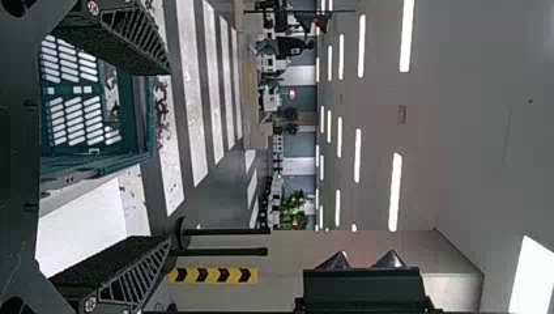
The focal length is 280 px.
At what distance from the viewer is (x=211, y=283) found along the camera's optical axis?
2.41 m

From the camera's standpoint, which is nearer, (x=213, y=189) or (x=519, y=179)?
(x=519, y=179)

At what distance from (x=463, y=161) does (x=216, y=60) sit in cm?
338.2

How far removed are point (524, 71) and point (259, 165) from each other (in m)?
7.97

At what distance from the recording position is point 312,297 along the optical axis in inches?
66.33

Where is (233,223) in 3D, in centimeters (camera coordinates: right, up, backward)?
(-80.3, -123.5, -519.0)

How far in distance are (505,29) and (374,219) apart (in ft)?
12.58

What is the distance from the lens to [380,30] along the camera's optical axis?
4.80 meters

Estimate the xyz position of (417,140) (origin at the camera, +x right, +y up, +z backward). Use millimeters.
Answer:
(1736, 186, -3495)

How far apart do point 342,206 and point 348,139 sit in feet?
6.38

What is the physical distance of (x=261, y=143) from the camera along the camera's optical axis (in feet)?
22.00

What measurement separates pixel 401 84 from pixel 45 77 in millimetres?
4215

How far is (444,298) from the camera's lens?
2.39 m

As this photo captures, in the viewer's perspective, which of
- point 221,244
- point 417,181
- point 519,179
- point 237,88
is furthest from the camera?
point 237,88

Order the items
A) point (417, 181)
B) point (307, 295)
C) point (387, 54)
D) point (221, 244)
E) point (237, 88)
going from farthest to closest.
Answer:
point (237, 88)
point (387, 54)
point (417, 181)
point (221, 244)
point (307, 295)

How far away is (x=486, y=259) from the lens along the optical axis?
7.551ft

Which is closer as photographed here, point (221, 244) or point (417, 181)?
point (221, 244)

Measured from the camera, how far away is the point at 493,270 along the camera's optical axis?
2.23m

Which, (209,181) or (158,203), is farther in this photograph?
(209,181)

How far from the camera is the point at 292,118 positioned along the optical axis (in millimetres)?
11333

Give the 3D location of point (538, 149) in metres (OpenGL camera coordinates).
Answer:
(1.678, 0.037, -1.801)

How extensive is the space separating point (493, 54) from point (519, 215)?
1225 millimetres

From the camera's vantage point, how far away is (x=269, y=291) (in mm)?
2467
